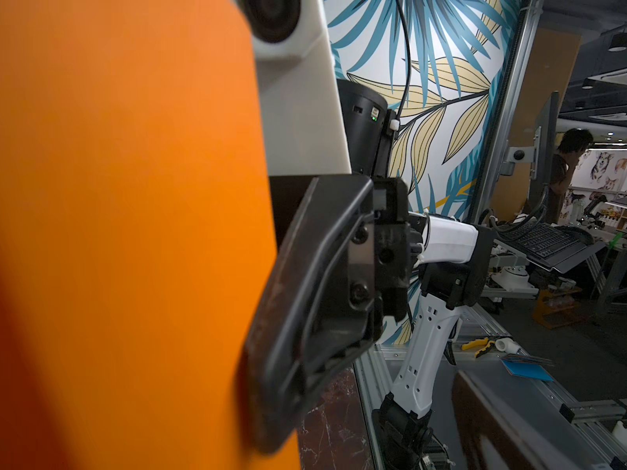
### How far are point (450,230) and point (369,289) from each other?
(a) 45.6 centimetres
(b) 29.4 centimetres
b

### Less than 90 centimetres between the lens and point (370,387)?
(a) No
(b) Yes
b

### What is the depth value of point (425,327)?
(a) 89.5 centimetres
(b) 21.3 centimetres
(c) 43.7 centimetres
c

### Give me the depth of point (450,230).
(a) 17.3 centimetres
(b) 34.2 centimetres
b

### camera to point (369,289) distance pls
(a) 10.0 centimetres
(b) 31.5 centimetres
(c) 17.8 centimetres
a

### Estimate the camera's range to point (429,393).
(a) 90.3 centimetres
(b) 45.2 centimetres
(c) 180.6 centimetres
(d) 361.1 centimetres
b

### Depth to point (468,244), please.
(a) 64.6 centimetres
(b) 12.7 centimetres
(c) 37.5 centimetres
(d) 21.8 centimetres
c

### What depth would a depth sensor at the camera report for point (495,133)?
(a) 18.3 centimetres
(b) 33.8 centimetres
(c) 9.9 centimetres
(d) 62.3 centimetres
d

